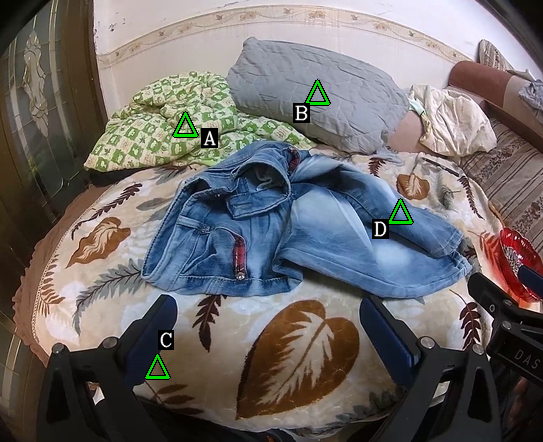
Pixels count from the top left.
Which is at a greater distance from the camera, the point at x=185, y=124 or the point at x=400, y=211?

Looks like the point at x=185, y=124.

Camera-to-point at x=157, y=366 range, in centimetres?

About 17.2 cm from the camera.

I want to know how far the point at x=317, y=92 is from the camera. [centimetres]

That's 53.6 cm.

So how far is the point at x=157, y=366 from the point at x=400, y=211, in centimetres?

About 40.7 cm.

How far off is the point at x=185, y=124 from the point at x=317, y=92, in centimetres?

Roughly 38.4 cm.

